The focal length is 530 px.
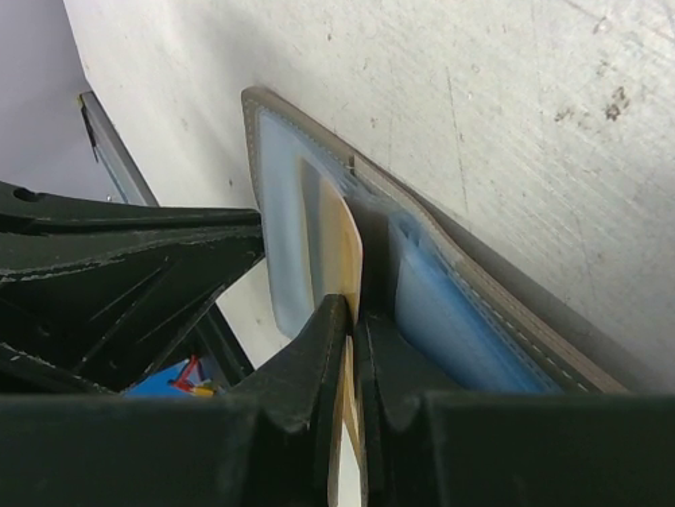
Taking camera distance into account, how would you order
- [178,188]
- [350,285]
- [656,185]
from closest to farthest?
[656,185] < [350,285] < [178,188]

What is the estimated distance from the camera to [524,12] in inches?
2.95

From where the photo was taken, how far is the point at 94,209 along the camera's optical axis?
18.4 cm

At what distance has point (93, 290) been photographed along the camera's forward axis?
0.585 ft

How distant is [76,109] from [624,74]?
24.51 inches

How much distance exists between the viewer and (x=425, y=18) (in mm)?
93

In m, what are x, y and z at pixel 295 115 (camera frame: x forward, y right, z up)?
(0.151, -0.012, 0.039)

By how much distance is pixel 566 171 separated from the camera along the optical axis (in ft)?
0.260

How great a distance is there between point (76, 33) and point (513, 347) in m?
0.488

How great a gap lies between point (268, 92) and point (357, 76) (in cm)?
5.2

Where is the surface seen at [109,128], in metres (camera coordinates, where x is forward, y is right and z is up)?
(0.528, -0.224, 0.123)

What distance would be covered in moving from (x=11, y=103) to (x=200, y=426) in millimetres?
624

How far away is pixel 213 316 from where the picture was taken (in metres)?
0.376

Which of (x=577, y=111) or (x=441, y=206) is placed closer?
(x=577, y=111)

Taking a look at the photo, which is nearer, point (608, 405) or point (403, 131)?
point (608, 405)

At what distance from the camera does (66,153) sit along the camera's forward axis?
61.3 centimetres

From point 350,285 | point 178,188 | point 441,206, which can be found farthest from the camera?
point 178,188

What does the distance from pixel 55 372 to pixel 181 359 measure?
272mm

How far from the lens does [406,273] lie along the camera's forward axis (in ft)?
0.391

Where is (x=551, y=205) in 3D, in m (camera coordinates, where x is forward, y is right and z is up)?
(0.084, 0.035, 0.008)

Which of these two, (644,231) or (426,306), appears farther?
(426,306)

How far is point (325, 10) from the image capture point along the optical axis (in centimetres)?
11.9

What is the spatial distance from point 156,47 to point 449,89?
7.94 inches
